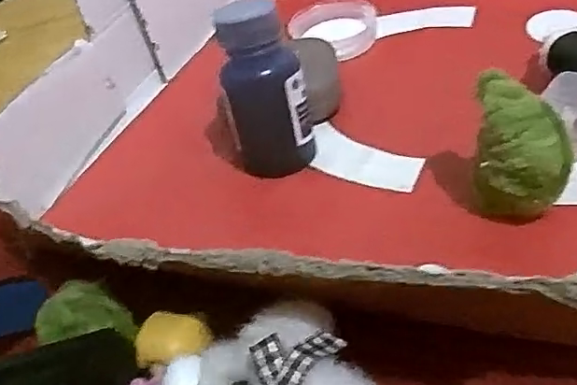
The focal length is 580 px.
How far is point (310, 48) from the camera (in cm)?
22.3
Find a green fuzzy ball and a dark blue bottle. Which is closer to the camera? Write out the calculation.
Green fuzzy ball: pixel (522, 161), depth ≈ 13.9 cm
Dark blue bottle: pixel (263, 106), depth ≈ 17.8 cm
Compare the depths: 13.9 < 17.8
Answer: green fuzzy ball
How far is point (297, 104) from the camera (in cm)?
18.1
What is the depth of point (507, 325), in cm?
12.6
